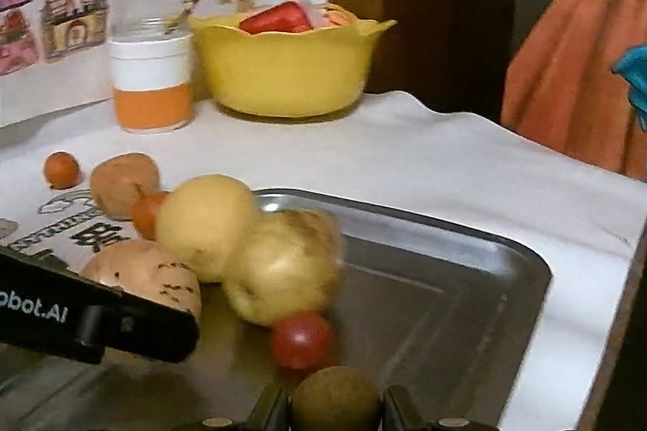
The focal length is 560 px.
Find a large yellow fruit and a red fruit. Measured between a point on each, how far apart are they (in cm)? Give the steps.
Large yellow fruit: at (285, 268), depth ≈ 22.9 cm
Red fruit: at (301, 343), depth ≈ 21.9 cm
Difference in the image plane ≈ 3.0 cm
Depth difference = 22.9 - 21.9 = 1.0 cm
Total distance = √(difference in the image plane² + depth difference²) = √(3.0² + 1.0²) = 3.2 cm
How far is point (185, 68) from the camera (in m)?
0.495
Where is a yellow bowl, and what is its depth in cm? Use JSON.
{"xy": [273, 73], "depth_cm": 49.5}
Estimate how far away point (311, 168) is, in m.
0.442
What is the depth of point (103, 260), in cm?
19.4
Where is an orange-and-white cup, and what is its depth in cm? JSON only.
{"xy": [148, 56], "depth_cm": 46.3}
